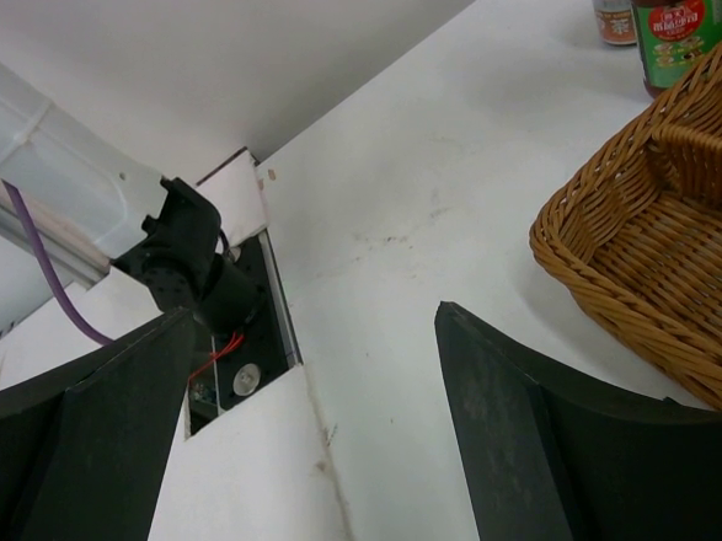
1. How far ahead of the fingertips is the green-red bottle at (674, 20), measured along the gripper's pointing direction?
~227 mm
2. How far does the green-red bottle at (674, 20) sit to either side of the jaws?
right 226 mm
